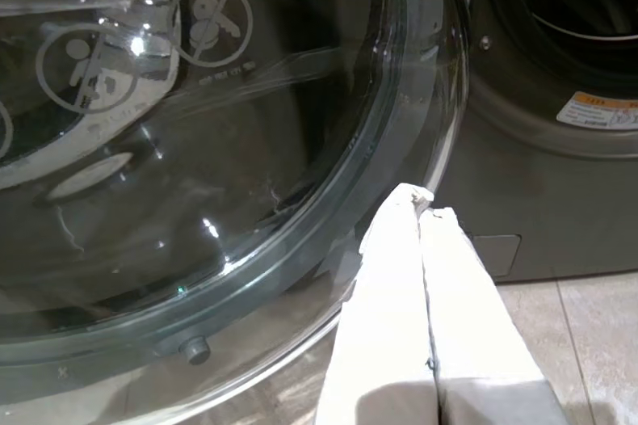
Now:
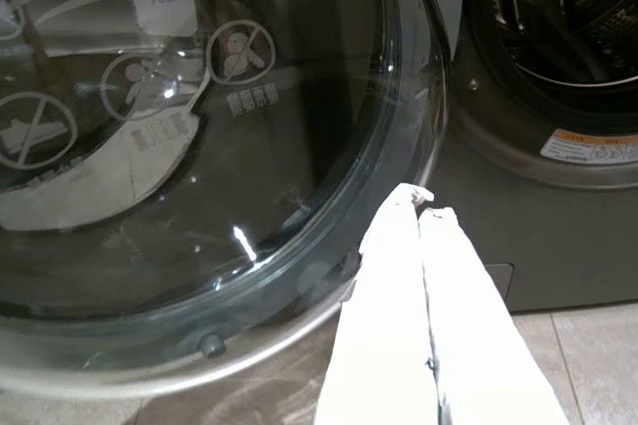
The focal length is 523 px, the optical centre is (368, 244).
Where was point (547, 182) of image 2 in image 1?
[561, 151]
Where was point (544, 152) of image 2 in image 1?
[561, 117]
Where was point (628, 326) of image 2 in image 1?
out of view
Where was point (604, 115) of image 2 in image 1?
[630, 76]
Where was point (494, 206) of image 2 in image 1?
[503, 176]
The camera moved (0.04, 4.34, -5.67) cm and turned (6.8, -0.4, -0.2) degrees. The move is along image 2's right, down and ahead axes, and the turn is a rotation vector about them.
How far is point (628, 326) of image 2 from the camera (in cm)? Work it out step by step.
Match in image 1: out of view, so can't triangulate
Depth by eye ≈ 86.6 cm
